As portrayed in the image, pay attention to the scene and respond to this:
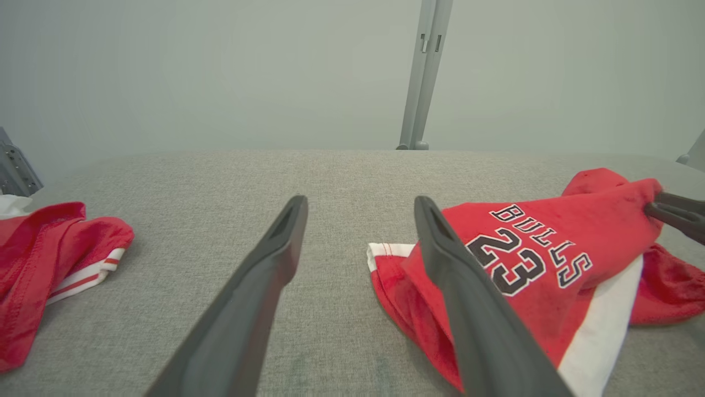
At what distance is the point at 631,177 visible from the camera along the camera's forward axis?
37.5cm

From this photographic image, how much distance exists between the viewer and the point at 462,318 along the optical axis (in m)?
0.066

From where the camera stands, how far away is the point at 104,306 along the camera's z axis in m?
0.174

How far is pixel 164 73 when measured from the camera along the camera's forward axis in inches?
22.21

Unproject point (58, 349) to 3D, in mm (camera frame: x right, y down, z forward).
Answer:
(-179, 96, 151)

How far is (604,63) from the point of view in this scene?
0.648 meters

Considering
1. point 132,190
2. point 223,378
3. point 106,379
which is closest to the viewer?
point 223,378

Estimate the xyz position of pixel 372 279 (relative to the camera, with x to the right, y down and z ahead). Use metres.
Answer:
(0.015, 0.066, 0.201)

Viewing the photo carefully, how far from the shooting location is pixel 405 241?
0.234m

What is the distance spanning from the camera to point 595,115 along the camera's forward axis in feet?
2.385

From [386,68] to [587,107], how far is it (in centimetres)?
57.6

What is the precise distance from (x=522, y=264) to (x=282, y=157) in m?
0.296

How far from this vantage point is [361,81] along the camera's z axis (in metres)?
0.618

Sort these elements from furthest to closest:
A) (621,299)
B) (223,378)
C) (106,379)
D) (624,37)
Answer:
(624,37) > (621,299) > (106,379) > (223,378)

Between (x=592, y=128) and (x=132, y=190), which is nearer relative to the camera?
(x=132, y=190)

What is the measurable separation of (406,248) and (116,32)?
69.6 cm

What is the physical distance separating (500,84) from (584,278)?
0.646 metres

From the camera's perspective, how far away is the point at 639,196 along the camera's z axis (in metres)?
0.183

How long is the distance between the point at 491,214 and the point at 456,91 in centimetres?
58.0

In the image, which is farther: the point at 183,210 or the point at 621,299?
the point at 183,210

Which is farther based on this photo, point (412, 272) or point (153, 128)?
point (153, 128)

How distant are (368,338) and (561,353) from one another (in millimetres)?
110

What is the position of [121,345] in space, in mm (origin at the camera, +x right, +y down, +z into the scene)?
(-140, 94, 156)
